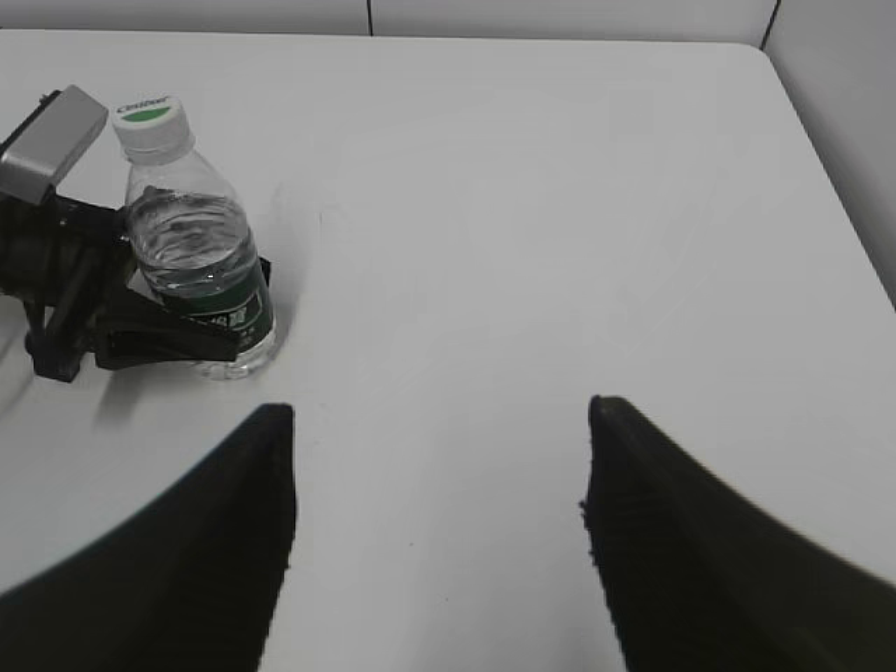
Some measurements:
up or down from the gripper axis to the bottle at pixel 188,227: down
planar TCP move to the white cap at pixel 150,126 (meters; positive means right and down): (-0.123, -0.022)
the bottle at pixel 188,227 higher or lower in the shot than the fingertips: higher
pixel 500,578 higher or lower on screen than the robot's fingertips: lower
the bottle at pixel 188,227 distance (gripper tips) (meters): 0.257
